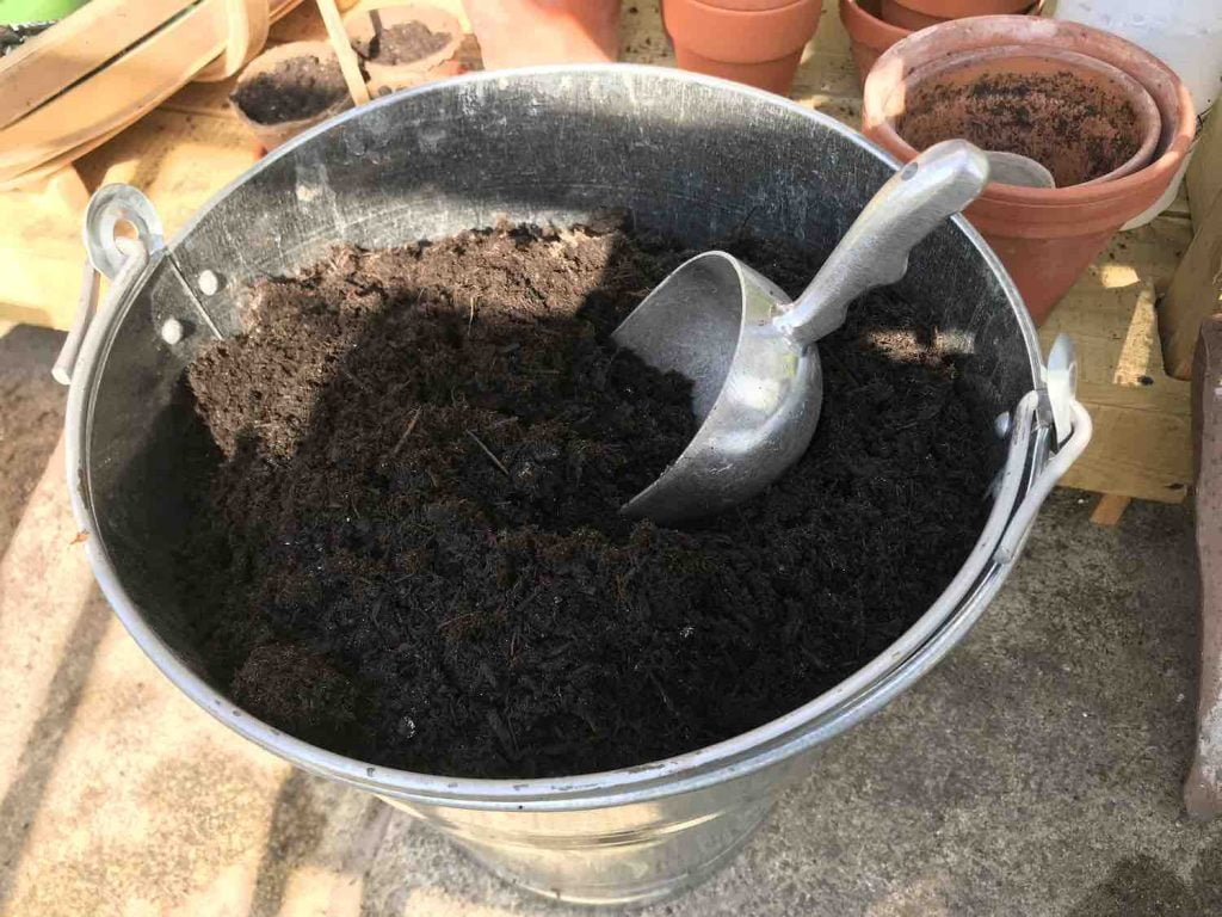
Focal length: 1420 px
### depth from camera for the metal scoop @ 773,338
428 mm.

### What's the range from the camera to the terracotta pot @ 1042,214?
487 mm.

